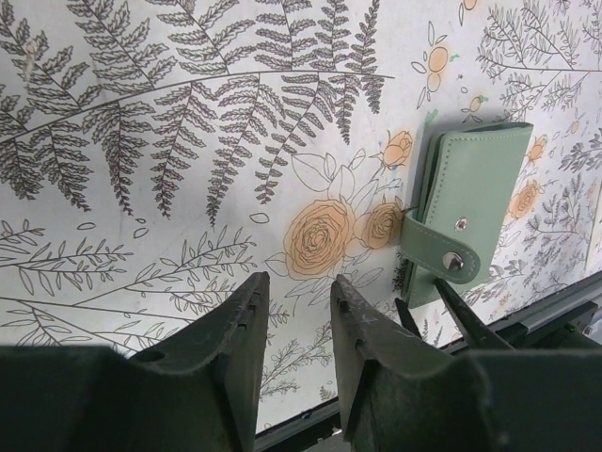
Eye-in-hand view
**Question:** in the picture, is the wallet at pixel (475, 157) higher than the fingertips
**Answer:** Yes.

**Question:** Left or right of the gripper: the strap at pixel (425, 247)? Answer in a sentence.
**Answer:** To center on the strap at pixel (425, 247), the arm must translate right.

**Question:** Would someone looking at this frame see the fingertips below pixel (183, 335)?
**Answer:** No.

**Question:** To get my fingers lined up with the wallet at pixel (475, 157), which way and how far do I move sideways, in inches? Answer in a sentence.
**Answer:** The arm's lateral step to align the jaws with the wallet at pixel (475, 157) is 3.5in right.

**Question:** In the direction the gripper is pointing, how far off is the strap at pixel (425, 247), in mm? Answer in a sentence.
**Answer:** Depth-wise, along the approach, the strap at pixel (425, 247) lies in front of the fingers by 41mm.

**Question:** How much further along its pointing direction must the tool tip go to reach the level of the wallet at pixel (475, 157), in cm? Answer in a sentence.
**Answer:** Along the gripper's pointing direction, the wallet at pixel (475, 157) lies ahead of the fingertips by 7.9cm.

